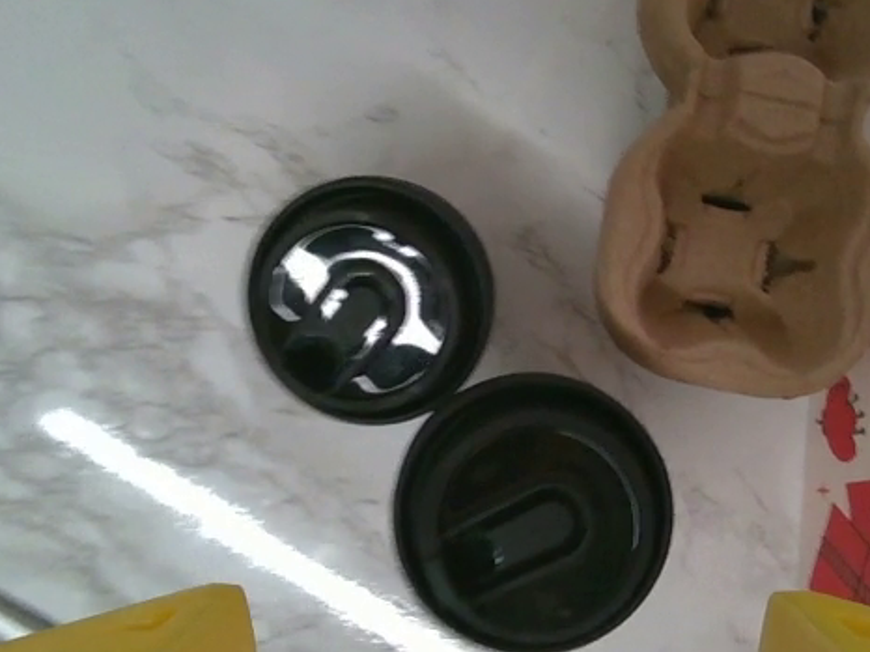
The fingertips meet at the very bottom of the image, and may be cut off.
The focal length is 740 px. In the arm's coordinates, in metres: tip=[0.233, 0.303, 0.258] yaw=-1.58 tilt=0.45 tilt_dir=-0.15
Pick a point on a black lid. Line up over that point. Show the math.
Black lid: pixel (534, 510)
Spot straight below the gripper: (483, 468)
Offset right in the image ~ 0.015 m
Offset up in the image ~ -0.012 m
Image right, in the arm's axes = (cos(yaw), sin(yaw)) = (cos(-1.58), sin(-1.58)) = (-0.009, -1.000)
Image up, in the arm's axes = (-sin(yaw), cos(yaw)) = (1.000, -0.009)
Move = offset right * image right + offset up * image up = 0.015 * (-0.009, -1.000) + (-0.012) * (1.000, -0.009) = (-0.012, -0.015) m
Target = tip + move = (0.233, 0.303) + (-0.012, -0.015) = (0.221, 0.288) m
Length of the move = sqrt((-0.012)**2 + (-0.015)**2) = 0.019 m
Lined up to begin with (within 0.02 m)? 0.019 < 0.02, so yes
